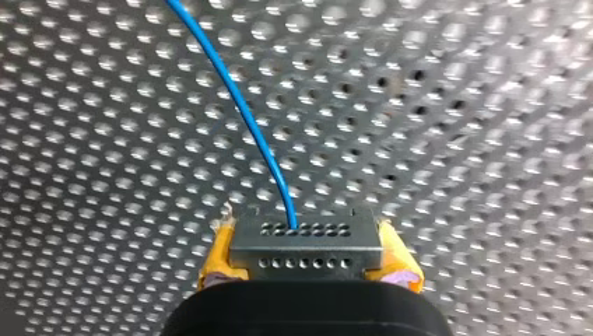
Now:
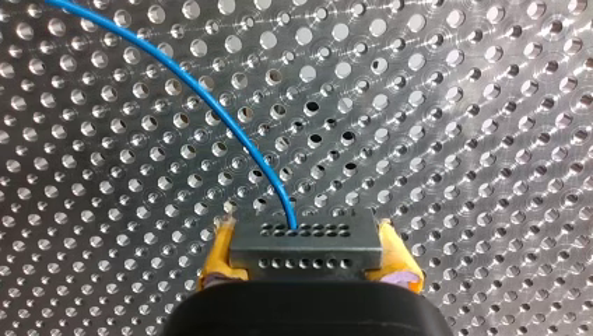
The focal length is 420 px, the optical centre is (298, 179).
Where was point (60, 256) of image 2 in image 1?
[200, 216]
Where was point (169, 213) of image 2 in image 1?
[316, 163]
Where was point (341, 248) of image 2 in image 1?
moved
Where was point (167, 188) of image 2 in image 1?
[315, 134]
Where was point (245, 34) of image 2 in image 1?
out of view
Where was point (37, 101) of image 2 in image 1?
[181, 47]
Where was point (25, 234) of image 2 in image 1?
[166, 194]
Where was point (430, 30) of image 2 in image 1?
out of view
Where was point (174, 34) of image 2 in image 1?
out of view
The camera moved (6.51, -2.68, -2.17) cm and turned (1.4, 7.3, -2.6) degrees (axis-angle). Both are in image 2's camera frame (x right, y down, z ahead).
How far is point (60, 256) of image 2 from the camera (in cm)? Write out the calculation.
Same point in image 1: (200, 216)
Lens distortion: small
With the camera's turn undone = (200, 216) rotated by (-1.4, -7.3, 2.6) degrees = (139, 222)
Parallax in x = 139 − 60 = 79 px
Pixels from centre = 139 − 298 = -159 px
Depth = (focal length × move right − pixels from centre × move ahead) / parallax = (420 × 6.51 − (-159) × (-2.17)) / 79 = (2734.2 − 345.03) / 79 = 2389.17 / 79 = 30.2 cm
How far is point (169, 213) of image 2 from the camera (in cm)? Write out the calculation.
Same point in image 1: (316, 163)
Lens distortion: small
With the camera's turn undone = (316, 163) rotated by (-1.4, -7.3, 2.6) degrees = (263, 173)
Parallax in x = 263 − 169 = 94 px
Pixels from centre = 263 − 298 = -35 px
Depth = (focal length × move right − pixels from centre × move ahead) / parallax = (420 × 6.51 − (-35) × (-2.17)) / 94 = (2734.2 − 75.95) / 94 = 2658.25 / 94 = 28.3 cm
